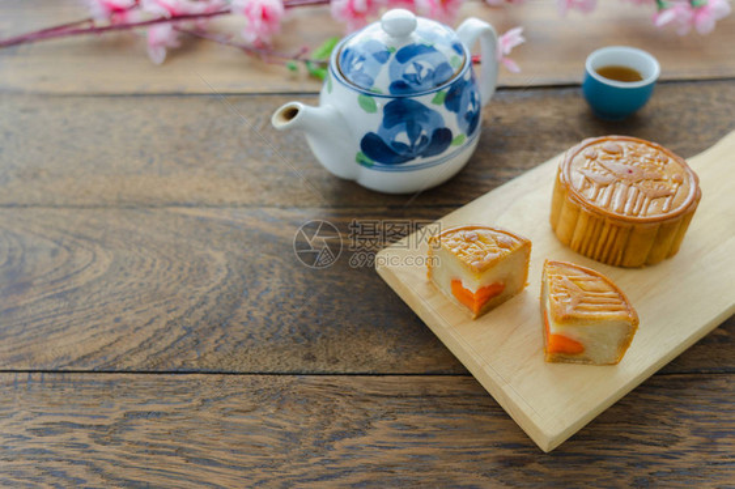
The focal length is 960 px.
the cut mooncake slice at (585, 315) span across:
5cm
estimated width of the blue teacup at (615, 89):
6cm
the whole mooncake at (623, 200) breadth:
8cm
